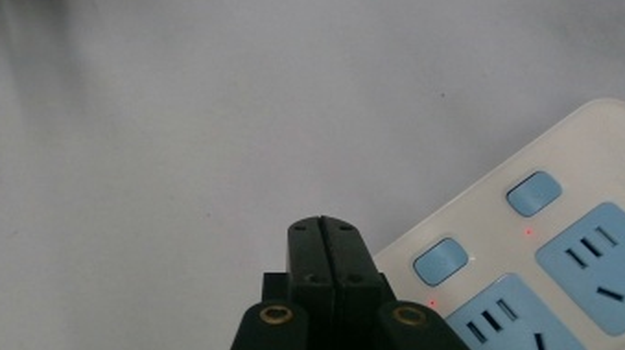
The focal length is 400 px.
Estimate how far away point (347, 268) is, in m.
0.081
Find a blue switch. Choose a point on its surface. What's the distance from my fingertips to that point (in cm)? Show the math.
Where the fingertips would meet: pixel (309, 242), depth ≈ 11.2 cm
Blue switch: pixel (537, 190), depth ≈ 14.3 cm
Ahead = object depth - fingertip depth = 14.3 - 11.2 = 3.1 cm
Right of the fingertips ≈ 8.4 cm
Down from the fingertips ≈ -1.7 cm
Straight-line distance = √(ahead² + right² + down²) = √(3.1² + 8.4² + (-1.7)²) = 9.1 cm
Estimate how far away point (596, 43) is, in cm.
18.5
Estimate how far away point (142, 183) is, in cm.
20.8
